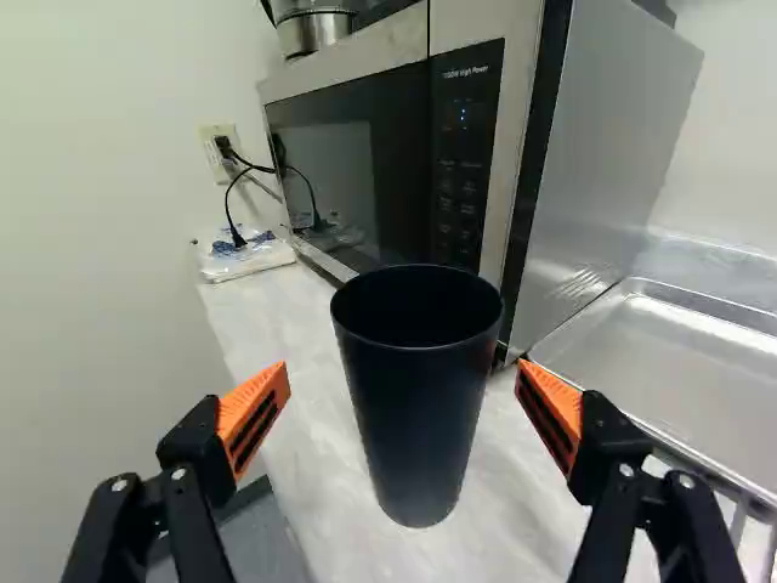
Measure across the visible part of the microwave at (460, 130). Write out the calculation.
Actual size ≈ 47.7 cm
Opposite edges: (310, 56), (646, 221)
Size in the image = √((646 − 310)² + (221 − 56)²) = 374 px
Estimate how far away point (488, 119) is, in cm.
18.8
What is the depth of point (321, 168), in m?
0.40
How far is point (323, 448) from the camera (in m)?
0.26
